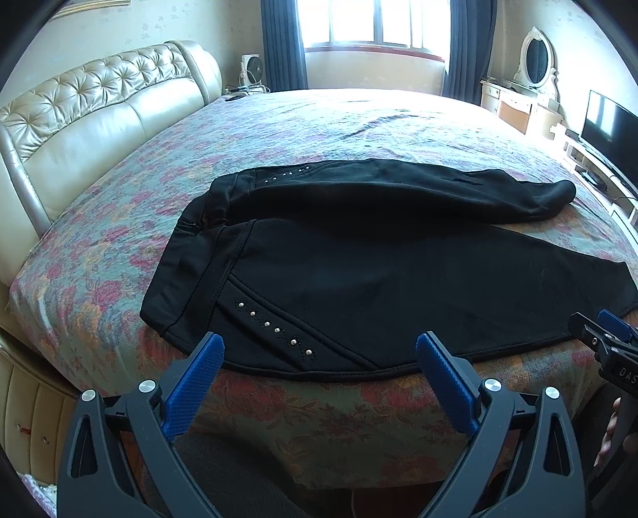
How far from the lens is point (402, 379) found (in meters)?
0.175

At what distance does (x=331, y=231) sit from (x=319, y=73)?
10.553 feet

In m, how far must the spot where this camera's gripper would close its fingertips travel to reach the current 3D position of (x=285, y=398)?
0.081

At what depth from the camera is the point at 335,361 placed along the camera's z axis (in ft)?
0.612

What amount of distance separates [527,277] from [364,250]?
22.1 cm

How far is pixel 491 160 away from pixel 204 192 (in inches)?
26.56

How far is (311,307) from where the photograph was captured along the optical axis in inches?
8.75

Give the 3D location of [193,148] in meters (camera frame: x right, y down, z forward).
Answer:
(-0.379, -0.354, 0.612)

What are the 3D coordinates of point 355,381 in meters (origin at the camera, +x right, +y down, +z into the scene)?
(0.029, 0.090, 0.177)

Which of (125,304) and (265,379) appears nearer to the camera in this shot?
(265,379)

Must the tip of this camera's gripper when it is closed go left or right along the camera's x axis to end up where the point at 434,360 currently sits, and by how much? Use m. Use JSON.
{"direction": "right", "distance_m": 0.049}

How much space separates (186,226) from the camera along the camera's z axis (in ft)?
1.024

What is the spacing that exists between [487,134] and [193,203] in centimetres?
96.1

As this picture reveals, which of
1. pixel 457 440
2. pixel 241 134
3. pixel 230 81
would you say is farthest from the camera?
pixel 230 81

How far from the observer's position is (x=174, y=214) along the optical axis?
372 millimetres

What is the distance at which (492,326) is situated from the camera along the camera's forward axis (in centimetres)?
19.5

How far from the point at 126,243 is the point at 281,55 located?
307.9 centimetres

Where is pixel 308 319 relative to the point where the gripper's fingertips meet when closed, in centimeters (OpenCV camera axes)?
(-0.9, 1.3, 8.3)

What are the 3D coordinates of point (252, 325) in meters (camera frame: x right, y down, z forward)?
(-0.060, 0.054, 0.211)

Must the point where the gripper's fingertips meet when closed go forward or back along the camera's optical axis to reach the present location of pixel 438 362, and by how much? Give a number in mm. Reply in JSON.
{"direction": "back", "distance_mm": 45}

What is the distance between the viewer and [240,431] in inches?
6.04

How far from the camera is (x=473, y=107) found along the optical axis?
1.085m

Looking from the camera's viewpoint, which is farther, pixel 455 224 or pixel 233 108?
pixel 233 108

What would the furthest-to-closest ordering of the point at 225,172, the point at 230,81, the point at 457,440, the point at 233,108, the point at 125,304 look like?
the point at 230,81 > the point at 233,108 > the point at 225,172 > the point at 125,304 > the point at 457,440

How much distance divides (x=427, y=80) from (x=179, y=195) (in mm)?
3297

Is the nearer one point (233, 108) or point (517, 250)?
point (517, 250)

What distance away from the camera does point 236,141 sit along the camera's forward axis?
0.594 metres
